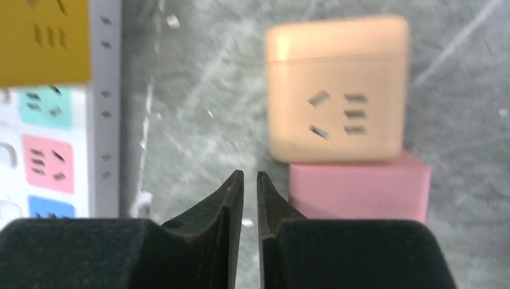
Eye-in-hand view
> What is the depth gap between the gripper fingertips and the white power strip, along the approach direction only? Round it. Say it as you would aloud.
Three centimetres.
> Please say distance from gripper finger tip until the pink plug cube located at (x=368, y=191). Round it. Say it as you would aloud.
Seven centimetres.
> Where does the tan cube located at (x=337, y=60) sit, left or right, with respect to the gripper?
Right.
> Could you tell me how far to the left or right the white power strip is from the fingers? Round it. Say it as you would aloud.
Left eleven centimetres.
